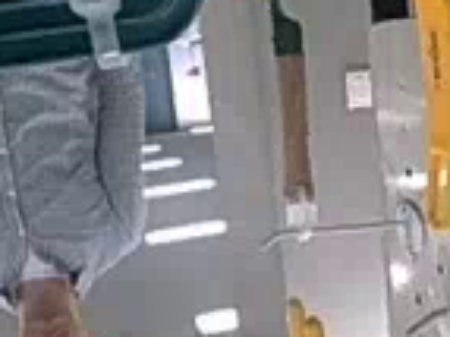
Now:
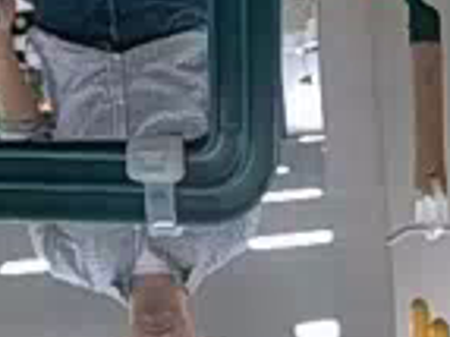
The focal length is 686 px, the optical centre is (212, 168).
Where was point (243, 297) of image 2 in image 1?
[140, 294]
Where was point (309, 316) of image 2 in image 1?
[208, 307]
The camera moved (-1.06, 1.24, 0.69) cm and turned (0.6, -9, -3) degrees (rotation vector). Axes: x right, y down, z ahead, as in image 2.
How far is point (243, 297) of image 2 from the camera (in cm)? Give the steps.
Same point in image 1: (140, 294)
Lens distortion: small
Corrected for the turn = (140, 294) rotated by (-0.6, 9, 3) degrees = (241, 300)
Parallax in y = 300 - 297 = 3 px, too small to triangulate
Depth by eye ~ 354.1 cm
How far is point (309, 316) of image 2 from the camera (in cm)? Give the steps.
Same point in image 1: (208, 307)
Lens distortion: small
Corrected for the turn = (208, 307) rotated by (-0.6, 9, 3) degrees = (309, 318)
Parallax in y = 318 - 316 = 2 px, too small to triangulate
Depth by eye ~ 340.2 cm
